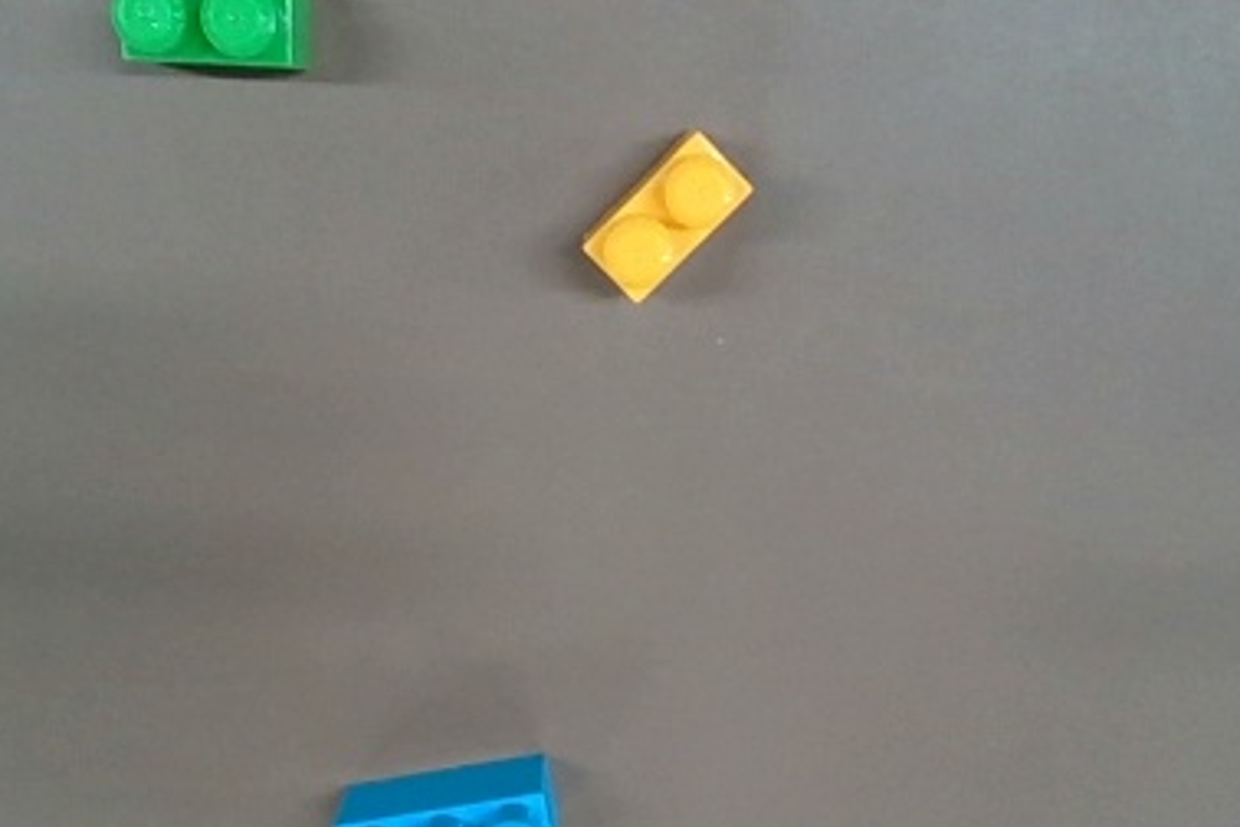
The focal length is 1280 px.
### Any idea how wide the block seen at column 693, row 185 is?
I'd estimate 0.032 meters.

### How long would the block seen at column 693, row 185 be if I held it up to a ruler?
0.062 meters, roughly.

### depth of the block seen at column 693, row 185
About 0.478 meters.

